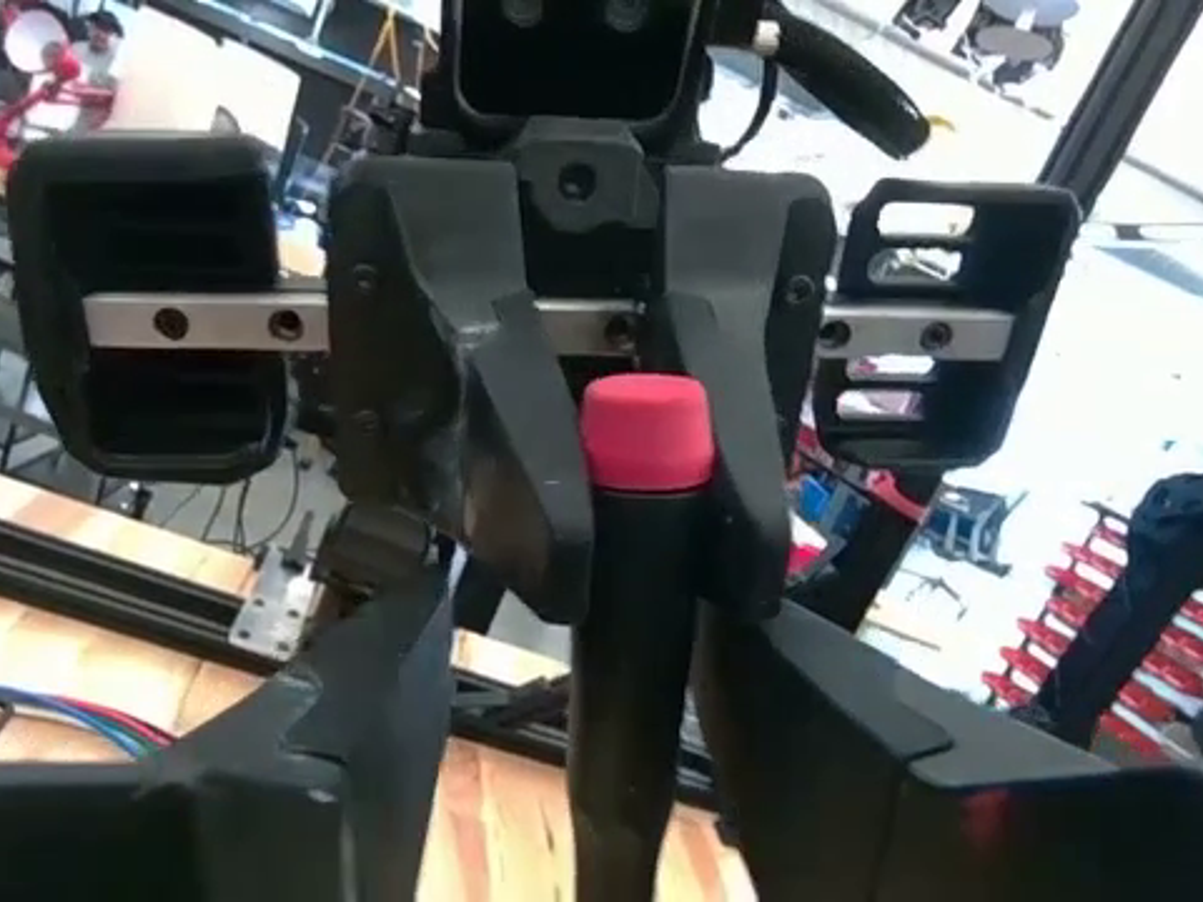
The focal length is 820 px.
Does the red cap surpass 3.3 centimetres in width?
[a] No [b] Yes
[a] No
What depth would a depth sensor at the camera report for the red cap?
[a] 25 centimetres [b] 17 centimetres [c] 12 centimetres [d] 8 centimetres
[d] 8 centimetres
